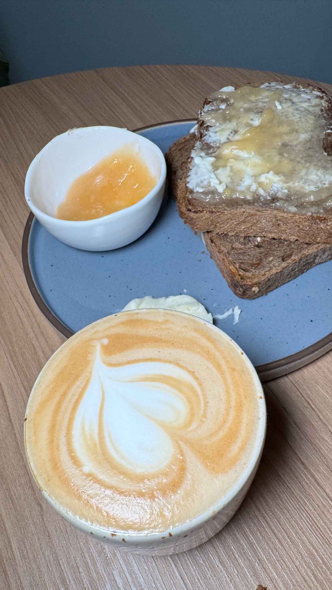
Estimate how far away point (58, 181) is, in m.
0.33
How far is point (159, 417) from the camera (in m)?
0.18
